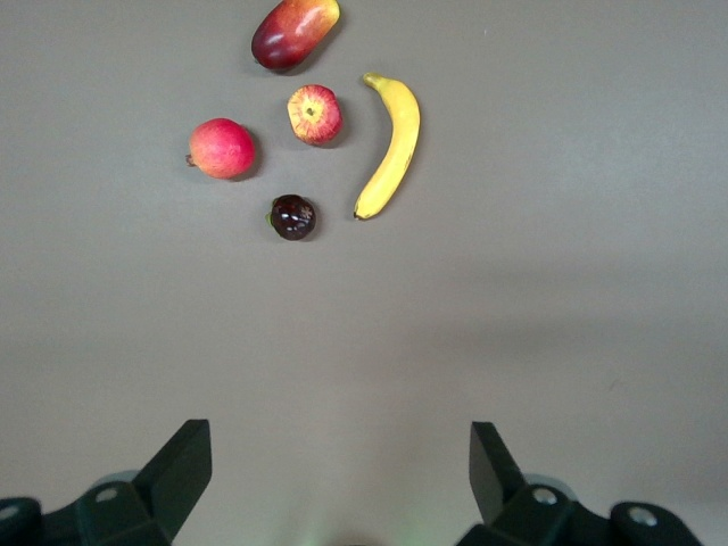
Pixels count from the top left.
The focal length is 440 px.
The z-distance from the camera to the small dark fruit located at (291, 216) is 570 mm.
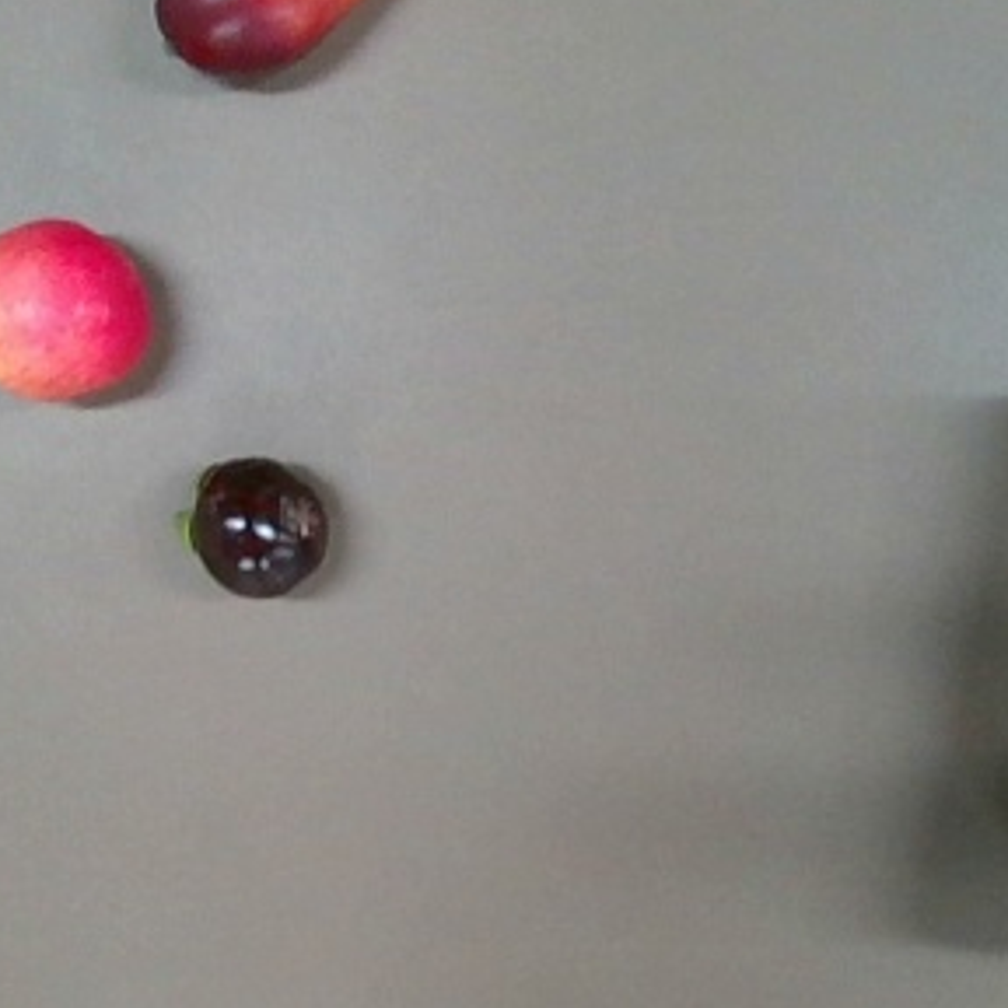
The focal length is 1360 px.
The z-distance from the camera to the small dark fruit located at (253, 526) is 572 mm.
